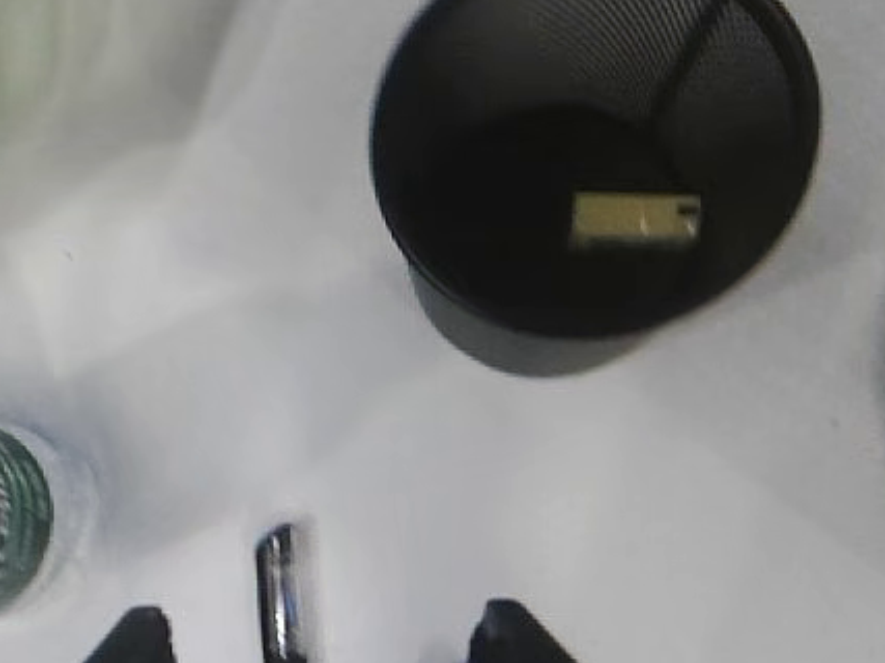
> Turning the photo upside down by flipping it top to bottom, on which side would the tan eraser appear, right or left?
right
> Does the pen holder at x=591, y=160 appear somewhere other than right of the photo's centre?
no
